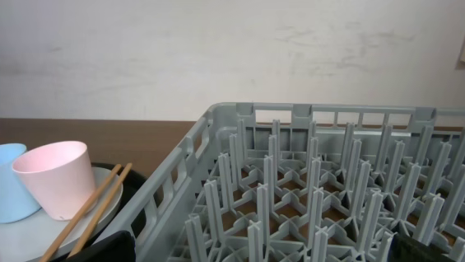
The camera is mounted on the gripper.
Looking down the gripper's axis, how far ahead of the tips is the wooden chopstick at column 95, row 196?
Looks like 21.5 centimeters.
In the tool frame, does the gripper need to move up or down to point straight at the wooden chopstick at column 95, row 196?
You'd move down.
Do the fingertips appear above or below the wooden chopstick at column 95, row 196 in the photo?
The fingertips appear below the wooden chopstick at column 95, row 196 in the photo.
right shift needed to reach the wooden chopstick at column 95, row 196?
nope
